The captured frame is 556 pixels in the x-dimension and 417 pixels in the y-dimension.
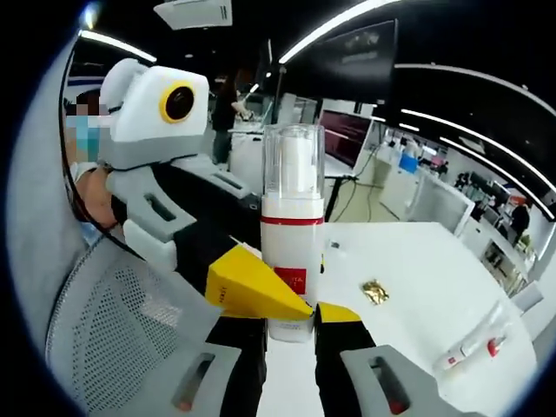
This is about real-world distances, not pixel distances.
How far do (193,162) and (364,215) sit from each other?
8.493ft

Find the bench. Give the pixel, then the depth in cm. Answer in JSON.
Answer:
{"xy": [418, 269], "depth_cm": 46.1}

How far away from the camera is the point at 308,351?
0.24 meters

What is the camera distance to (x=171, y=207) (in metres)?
0.08

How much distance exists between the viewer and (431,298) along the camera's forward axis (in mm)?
360

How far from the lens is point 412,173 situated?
238.8 centimetres

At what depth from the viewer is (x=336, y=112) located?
73.2 cm

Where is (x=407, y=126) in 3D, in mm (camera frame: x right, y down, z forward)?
(3593, -2805, 4292)

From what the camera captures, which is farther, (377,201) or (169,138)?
(377,201)

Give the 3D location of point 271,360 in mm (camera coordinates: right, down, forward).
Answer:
(-28, 214, 214)

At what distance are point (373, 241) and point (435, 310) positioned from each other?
11.91 inches

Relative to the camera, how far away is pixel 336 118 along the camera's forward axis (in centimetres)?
73.5

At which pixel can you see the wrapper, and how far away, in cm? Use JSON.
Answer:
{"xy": [375, 292], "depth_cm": 36.5}

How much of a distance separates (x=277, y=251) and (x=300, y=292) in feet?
0.08

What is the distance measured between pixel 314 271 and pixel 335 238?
0.46m

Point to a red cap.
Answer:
[494,347]

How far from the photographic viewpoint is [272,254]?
8.5 centimetres

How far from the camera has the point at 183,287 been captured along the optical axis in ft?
0.93

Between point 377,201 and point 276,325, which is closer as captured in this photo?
point 276,325

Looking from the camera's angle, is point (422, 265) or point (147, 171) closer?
point (147, 171)
